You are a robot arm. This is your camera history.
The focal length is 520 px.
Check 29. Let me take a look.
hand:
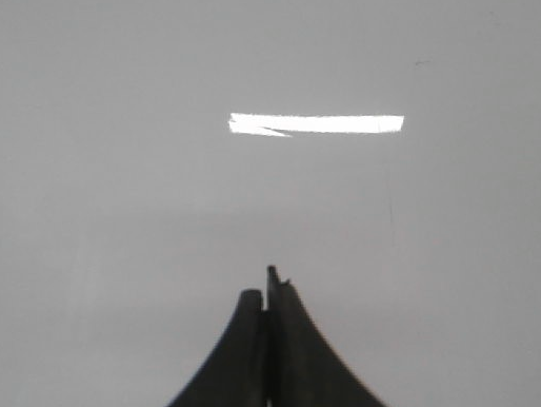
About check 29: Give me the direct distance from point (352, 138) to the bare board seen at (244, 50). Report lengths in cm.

8.9 centimeters

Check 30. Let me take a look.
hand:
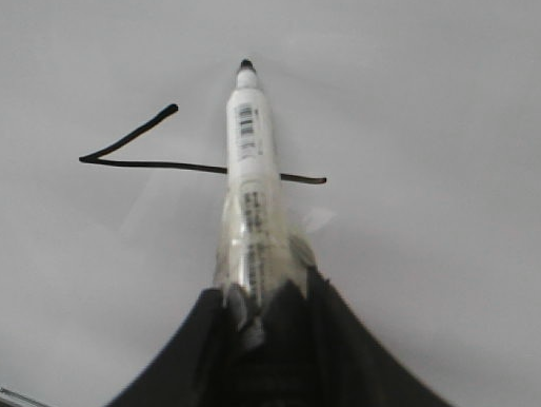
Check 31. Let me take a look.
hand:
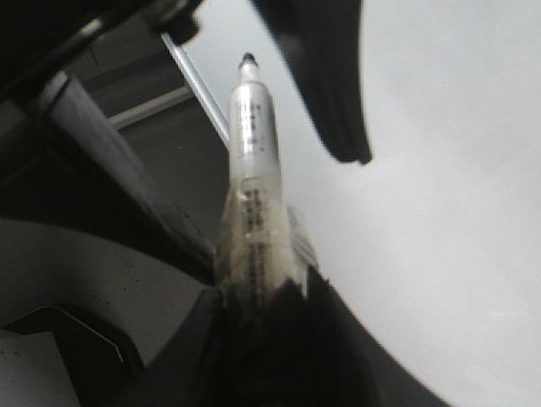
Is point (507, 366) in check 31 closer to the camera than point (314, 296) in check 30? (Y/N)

N

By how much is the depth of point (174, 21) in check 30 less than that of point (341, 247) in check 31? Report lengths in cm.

21.4 centimeters

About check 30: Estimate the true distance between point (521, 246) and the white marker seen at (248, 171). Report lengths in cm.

11.8 centimeters

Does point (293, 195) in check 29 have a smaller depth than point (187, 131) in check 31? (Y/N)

Y

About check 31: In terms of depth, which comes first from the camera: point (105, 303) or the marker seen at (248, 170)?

the marker seen at (248, 170)

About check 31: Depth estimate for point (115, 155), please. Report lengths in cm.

13.1 centimeters

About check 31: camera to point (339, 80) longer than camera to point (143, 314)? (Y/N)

N

